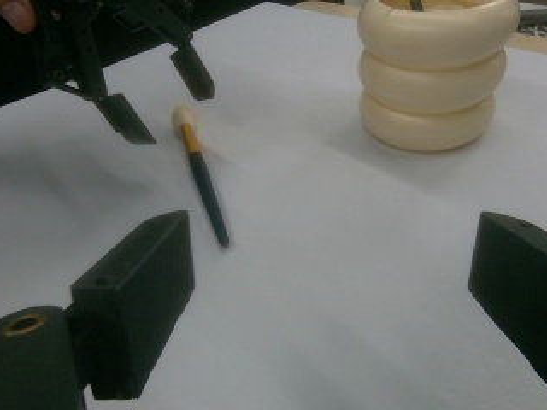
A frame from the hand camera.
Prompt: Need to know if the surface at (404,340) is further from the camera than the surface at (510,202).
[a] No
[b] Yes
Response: a

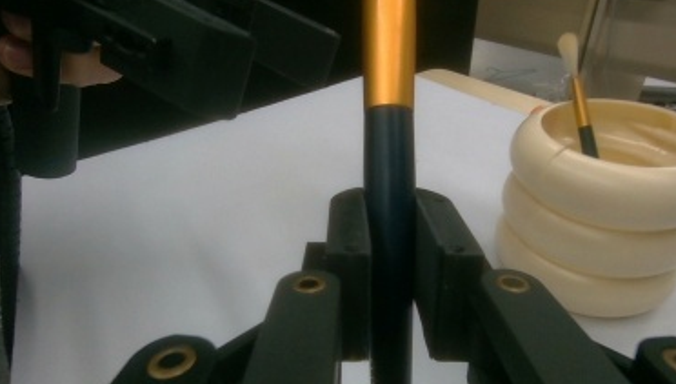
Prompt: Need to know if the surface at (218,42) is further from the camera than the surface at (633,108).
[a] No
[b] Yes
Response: a

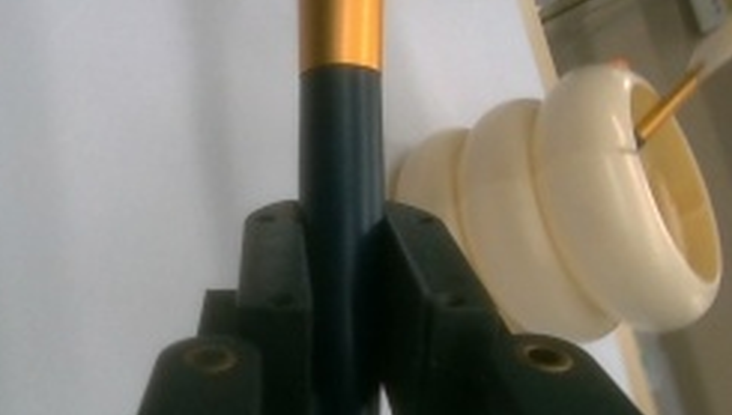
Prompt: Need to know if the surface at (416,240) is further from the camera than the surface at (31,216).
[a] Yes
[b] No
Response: b

